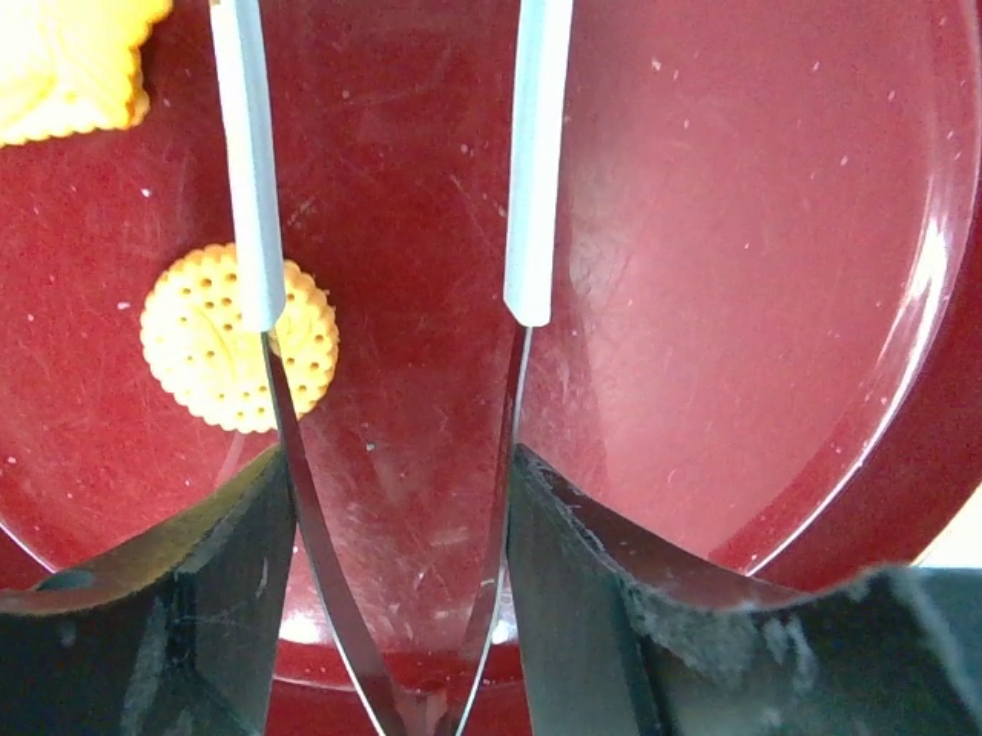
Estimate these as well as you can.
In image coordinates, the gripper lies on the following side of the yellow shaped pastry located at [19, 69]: right.
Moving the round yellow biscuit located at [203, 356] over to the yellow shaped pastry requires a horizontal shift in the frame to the left.
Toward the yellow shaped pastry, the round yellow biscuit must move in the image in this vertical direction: up.
